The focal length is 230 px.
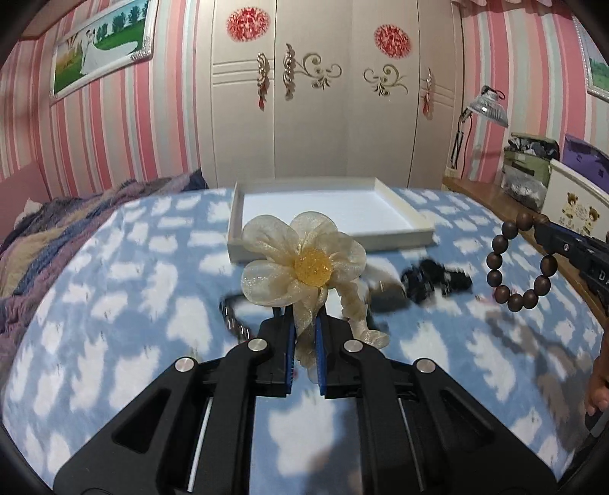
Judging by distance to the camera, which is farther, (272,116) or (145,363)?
(272,116)

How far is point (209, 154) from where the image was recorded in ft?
3.61

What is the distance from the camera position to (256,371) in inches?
2.65

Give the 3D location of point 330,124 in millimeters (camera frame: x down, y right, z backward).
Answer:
(-616, 139, -1109)

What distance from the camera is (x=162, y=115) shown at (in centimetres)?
137.9

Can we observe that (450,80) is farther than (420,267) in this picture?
Yes

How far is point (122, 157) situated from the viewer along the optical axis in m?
1.46

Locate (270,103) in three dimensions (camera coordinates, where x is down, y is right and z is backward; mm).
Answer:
(-685, -164, -1004)

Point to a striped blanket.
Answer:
(57,236)

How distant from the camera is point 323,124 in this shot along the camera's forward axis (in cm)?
110.3

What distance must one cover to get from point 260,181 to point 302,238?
41.2 cm

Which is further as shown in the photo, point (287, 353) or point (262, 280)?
point (262, 280)

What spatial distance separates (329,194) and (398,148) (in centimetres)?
94.7

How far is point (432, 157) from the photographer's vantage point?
1.25 metres

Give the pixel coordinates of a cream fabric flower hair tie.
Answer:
(301, 259)

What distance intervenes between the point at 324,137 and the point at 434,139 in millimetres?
703

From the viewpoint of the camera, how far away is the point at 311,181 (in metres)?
0.52

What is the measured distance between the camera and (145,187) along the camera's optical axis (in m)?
1.20

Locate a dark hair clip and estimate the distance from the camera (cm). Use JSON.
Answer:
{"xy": [434, 280], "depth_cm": 27.8}

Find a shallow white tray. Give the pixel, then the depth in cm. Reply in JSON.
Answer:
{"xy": [404, 213], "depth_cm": 44.1}

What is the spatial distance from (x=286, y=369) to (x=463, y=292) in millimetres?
308
